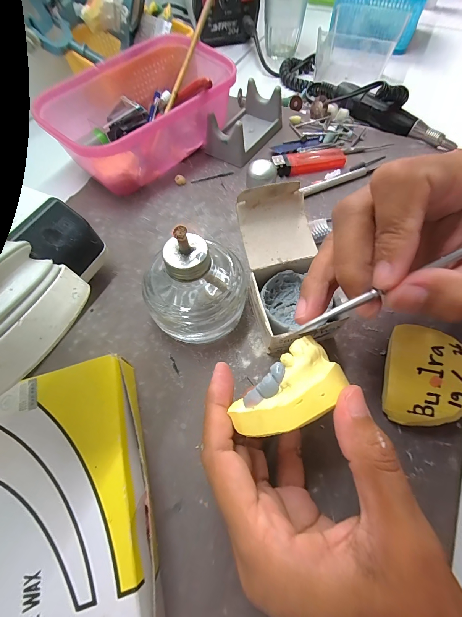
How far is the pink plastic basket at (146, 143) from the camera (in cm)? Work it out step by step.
Edge pixels: (66, 151), (233, 62)
Physical size ≈ 20.8 cm
Apparent size = sqrt((233 - 66)^2 + (151 - 62)^2) = 189 px
Focal length ≈ 270 px
Distance from the camera = focal length * physical size / apparent size = 270 * 20.8 / 189 = 29.7 cm
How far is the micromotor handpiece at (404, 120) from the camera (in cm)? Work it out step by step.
Edge pixels: (339, 103), (457, 145)
Physical size ≈ 14.9 cm
Apparent size = sqrt((457 - 339)^2 + (145 - 103)^2) = 125 px
Distance from the camera = focal length * physical size / apparent size = 270 * 14.9 / 125 = 32.2 cm
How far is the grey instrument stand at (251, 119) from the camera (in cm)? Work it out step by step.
Edge pixels: (279, 86), (211, 156)
Physical size ≈ 11.3 cm
Apparent size = sqrt((279 - 211)^2 + (156 - 86)^2) = 98 px
Distance from the camera = focal length * physical size / apparent size = 270 * 11.3 / 98 = 31.1 cm
